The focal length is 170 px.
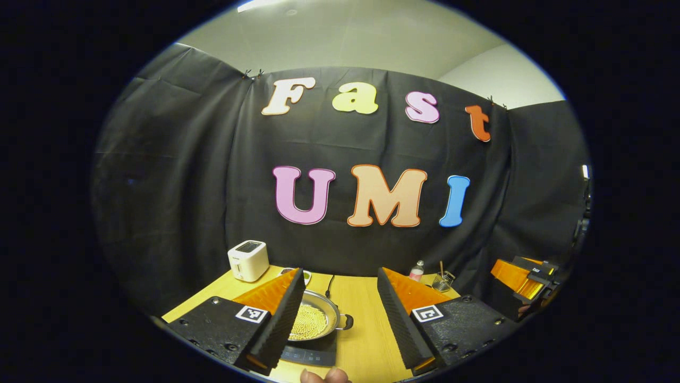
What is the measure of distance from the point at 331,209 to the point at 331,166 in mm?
226

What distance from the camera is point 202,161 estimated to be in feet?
2.10

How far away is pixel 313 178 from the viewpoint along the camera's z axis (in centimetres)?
76.9

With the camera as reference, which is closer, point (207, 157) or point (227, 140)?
point (207, 157)

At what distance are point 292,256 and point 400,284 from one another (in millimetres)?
803

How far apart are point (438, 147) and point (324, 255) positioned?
833mm

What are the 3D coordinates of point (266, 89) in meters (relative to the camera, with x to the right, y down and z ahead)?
(-0.456, -0.750, 0.779)

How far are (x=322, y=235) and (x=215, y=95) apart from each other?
1087 millimetres

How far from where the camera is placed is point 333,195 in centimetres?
76.8

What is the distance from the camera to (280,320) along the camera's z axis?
62 mm

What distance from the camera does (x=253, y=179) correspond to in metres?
0.79

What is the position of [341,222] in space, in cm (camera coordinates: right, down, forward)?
(0.5, 13.5, 77.2)

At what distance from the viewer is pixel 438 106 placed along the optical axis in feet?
2.28

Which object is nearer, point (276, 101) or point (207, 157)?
point (207, 157)

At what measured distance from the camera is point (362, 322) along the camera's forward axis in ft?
1.45

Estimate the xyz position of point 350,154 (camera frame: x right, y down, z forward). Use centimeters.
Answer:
(4.9, -21.6, 75.3)

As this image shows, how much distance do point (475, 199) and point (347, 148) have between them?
74.1cm

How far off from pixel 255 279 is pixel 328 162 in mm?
700

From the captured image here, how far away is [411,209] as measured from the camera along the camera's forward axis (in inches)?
28.77

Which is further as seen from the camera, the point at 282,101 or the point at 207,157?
the point at 282,101

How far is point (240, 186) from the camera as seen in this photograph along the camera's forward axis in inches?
31.27
